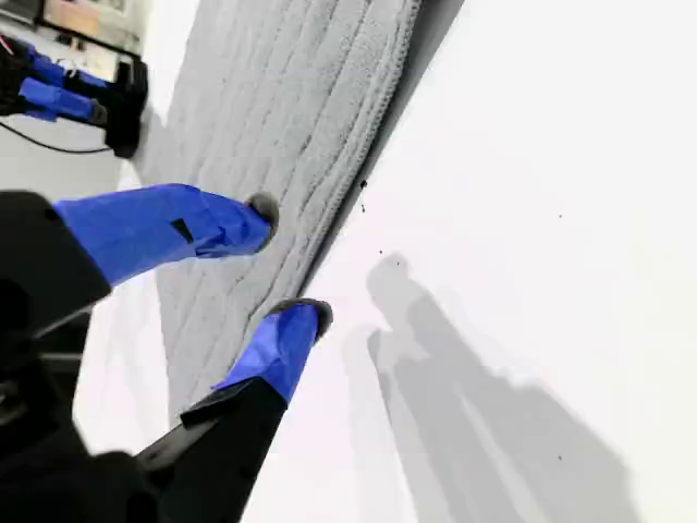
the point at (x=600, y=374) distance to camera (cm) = 10
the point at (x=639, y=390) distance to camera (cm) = 9
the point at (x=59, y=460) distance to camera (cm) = 6
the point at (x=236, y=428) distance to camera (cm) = 9
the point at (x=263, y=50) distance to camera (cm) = 27
